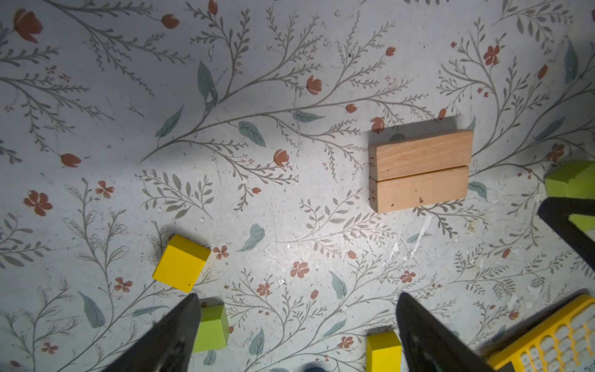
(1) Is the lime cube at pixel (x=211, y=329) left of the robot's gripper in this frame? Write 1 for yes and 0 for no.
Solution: 1
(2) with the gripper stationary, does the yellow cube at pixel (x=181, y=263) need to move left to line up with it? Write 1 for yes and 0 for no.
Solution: 0
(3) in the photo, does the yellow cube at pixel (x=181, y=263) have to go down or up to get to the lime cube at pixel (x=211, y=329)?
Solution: down
